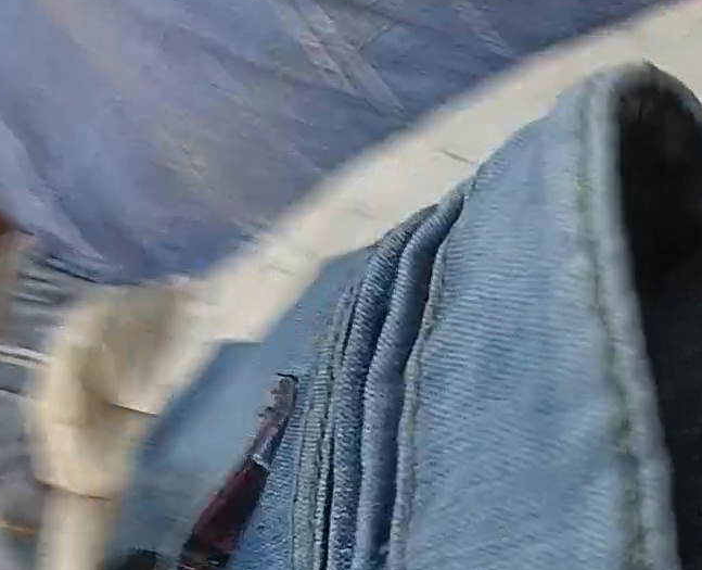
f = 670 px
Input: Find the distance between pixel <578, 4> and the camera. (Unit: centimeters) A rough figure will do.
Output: 25 centimeters
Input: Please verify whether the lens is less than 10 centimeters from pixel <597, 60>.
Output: no
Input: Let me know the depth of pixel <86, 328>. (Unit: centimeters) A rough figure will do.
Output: 42 centimeters
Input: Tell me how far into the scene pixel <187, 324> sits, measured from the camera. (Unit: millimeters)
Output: 452 millimeters
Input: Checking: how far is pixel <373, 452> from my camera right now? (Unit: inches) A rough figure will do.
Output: 4 inches
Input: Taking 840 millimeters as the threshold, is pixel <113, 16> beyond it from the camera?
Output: no
